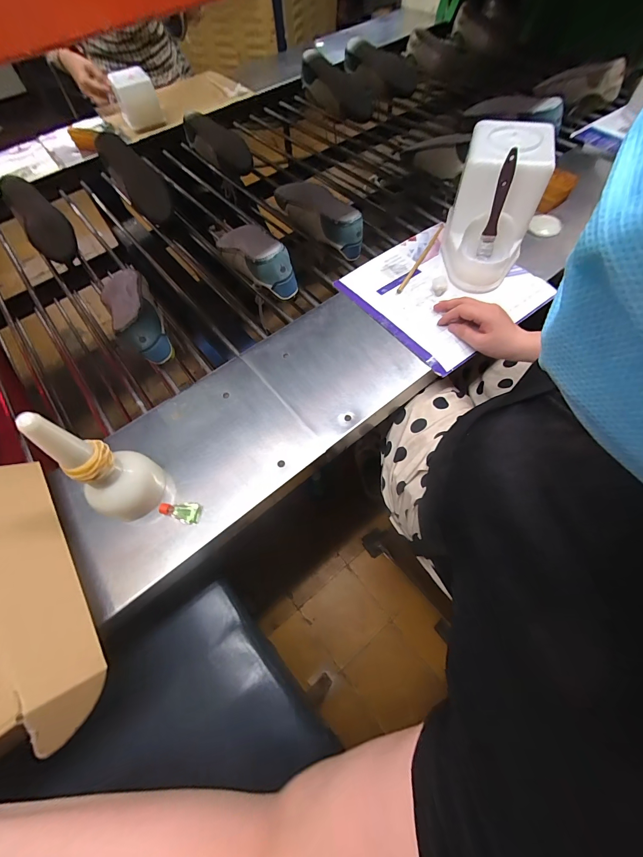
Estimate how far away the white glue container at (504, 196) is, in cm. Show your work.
Edges: (522, 121), (470, 293)
Real size ≈ 31.8 cm
Size in pixels = √((522 − 470)² + (293 − 121)²) = 180 px
Focal length ≈ 340 px
Depth = focal length × real size / size in pixels = 340 × 31.8 / 180 = 60.1 cm
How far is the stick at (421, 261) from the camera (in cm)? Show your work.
Edges: (443, 225), (397, 294)
Real size ≈ 16.5 cm
Size in pixels = √((443 − 397)² + (294 − 225)²) = 83 px
Depth = focal length × real size / size in pixels = 340 × 16.5 / 83 = 67.6 cm
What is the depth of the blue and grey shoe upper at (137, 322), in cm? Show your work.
Edges: (114, 272), (159, 365)
Real size ≈ 19.1 cm
Size in pixels = √((159 − 114)² + (365 − 272)²) = 103 px
Depth = focal length × real size / size in pixels = 340 × 19.1 / 103 = 63.0 cm
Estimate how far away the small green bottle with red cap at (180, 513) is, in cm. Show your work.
Edges: (158, 511), (201, 511)
Real size ≈ 5.9 cm
Size in pixels = 201 − 158 = 43 px
Depth = focal length × real size / size in pixels = 340 × 5.9 / 43 = 46.7 cm
